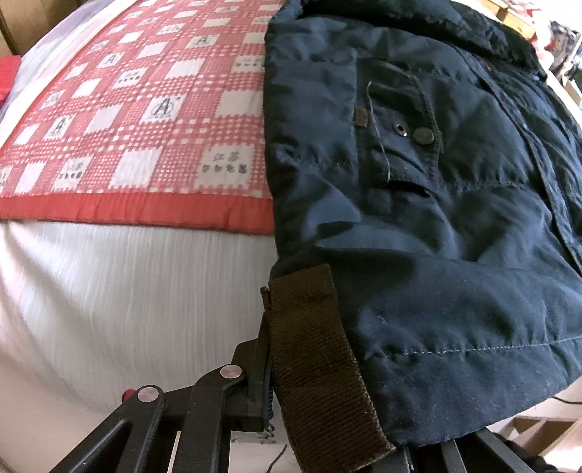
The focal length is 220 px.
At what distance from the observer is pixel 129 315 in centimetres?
12.2

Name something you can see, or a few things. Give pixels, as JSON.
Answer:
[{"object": "red checked blanket", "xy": [146, 109]}, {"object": "bed", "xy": [127, 291]}, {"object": "navy jacket", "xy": [437, 218]}]

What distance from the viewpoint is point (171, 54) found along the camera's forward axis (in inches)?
8.34

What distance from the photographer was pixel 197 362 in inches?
4.62

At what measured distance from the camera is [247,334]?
0.125m
